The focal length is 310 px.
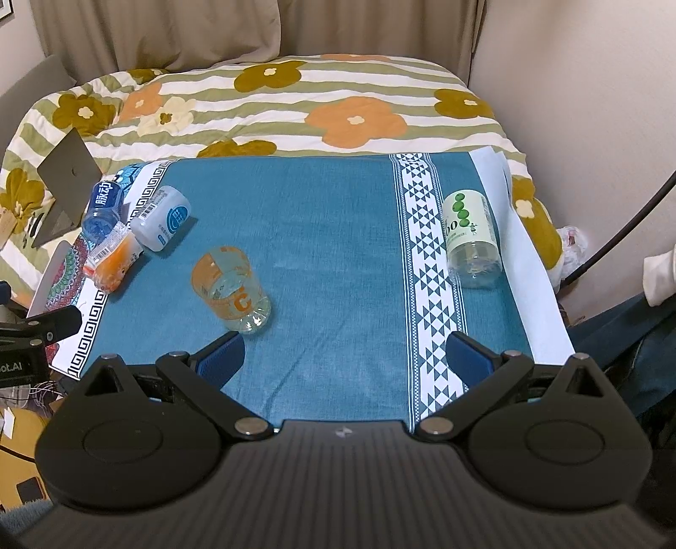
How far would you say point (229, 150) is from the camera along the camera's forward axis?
0.804 meters

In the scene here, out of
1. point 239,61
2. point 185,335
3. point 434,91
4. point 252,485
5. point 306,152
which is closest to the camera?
point 252,485

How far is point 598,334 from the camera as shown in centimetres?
33.2

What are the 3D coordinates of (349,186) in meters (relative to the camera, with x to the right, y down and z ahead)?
(0.010, -0.112, 0.453)

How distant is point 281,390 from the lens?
0.294 meters

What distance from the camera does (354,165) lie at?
18.84 inches

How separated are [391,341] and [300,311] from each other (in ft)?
0.344

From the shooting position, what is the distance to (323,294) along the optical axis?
35.5 centimetres

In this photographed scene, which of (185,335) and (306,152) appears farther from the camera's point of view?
(306,152)

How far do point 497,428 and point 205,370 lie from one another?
89 mm

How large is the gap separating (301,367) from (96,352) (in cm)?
27.2

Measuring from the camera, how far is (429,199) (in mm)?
440

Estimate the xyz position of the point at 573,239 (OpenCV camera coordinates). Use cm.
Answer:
(65.4, -6.6, 71.7)

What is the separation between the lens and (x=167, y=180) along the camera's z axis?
1.536 feet

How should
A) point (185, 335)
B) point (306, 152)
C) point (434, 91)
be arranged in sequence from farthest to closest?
1. point (434, 91)
2. point (306, 152)
3. point (185, 335)

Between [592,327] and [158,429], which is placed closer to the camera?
[158,429]

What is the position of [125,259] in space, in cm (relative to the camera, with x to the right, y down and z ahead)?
(-28.2, -0.4, 34.0)

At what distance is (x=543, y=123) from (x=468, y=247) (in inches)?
32.81

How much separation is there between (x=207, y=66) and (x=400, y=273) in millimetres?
1499

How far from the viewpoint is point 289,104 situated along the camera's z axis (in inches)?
35.96

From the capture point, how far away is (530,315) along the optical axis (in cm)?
28.4

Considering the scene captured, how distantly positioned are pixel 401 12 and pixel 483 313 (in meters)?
1.412

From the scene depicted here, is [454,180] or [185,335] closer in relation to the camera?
[185,335]
